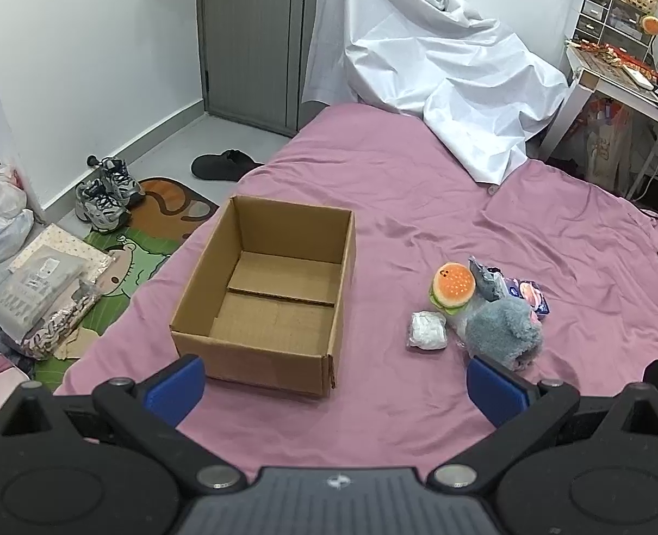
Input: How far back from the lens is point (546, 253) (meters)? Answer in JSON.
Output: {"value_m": 0.548}
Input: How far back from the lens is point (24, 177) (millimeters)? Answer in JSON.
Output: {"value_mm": 1018}
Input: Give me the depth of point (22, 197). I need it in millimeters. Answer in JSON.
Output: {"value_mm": 1034}
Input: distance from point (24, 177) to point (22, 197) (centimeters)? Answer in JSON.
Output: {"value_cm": 6.8}
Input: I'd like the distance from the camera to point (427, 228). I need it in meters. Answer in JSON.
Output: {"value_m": 0.572}
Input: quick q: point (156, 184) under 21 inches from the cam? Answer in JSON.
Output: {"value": false}
